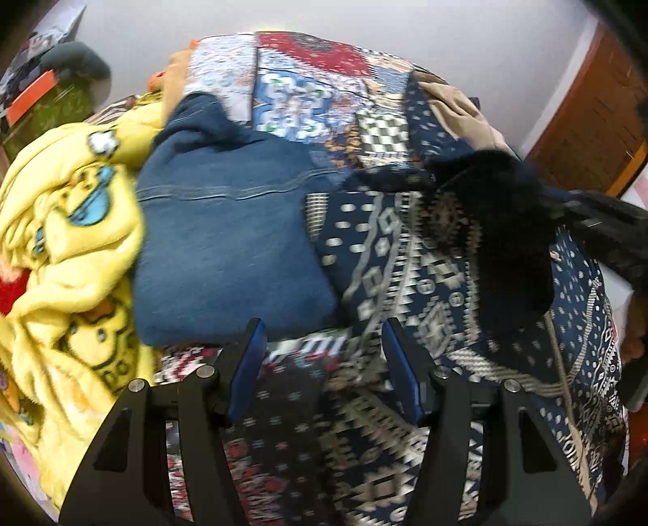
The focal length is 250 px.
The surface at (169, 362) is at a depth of 17 cm.
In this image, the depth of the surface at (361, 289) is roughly 16 cm.
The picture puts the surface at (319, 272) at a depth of 18 cm.
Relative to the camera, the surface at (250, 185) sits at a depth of 24 cm.
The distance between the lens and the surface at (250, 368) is 9 cm.
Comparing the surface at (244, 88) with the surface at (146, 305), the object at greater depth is the surface at (244, 88).
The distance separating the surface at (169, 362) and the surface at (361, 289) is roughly 17 cm.
